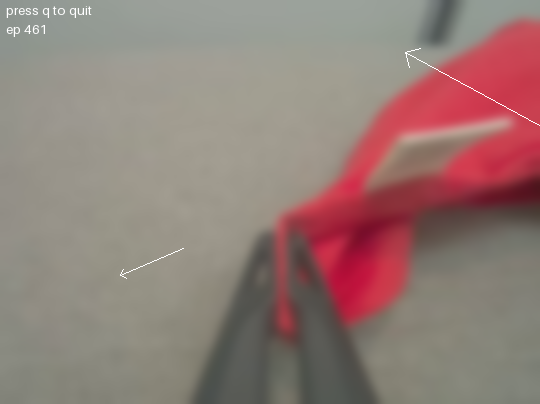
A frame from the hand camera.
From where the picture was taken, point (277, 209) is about 154 millimetres away.
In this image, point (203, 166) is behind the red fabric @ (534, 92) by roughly 54 millimetres.
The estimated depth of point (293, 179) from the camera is 169 millimetres.
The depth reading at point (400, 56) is 293 millimetres.
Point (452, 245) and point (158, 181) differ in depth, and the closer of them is point (452, 245).
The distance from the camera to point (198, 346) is 114 millimetres.
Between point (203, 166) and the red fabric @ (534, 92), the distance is 147 millimetres.
